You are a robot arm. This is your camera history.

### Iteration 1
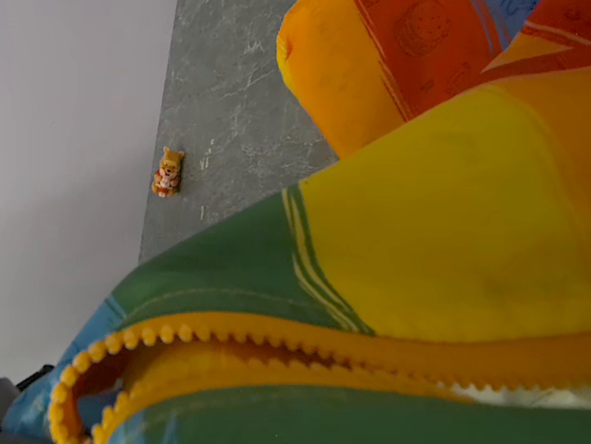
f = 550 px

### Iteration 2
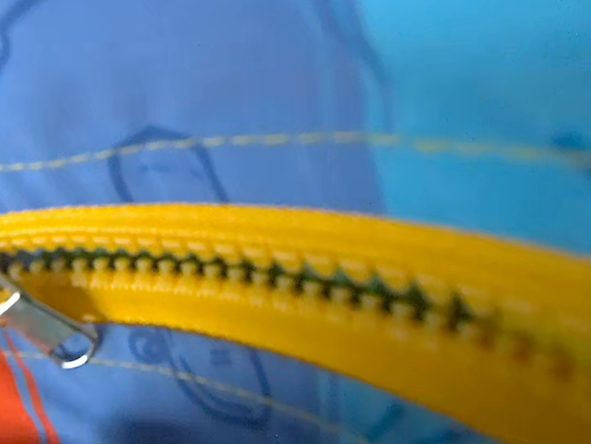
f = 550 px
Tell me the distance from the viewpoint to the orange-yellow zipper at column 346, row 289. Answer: 2.8 inches.
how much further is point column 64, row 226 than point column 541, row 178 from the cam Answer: 0.8 inches.
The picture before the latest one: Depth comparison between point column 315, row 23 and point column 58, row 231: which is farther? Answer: Point column 58, row 231.
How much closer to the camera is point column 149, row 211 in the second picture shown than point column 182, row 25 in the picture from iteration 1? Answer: 22.4 inches.
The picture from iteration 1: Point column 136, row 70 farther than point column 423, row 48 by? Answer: 13.6 inches.
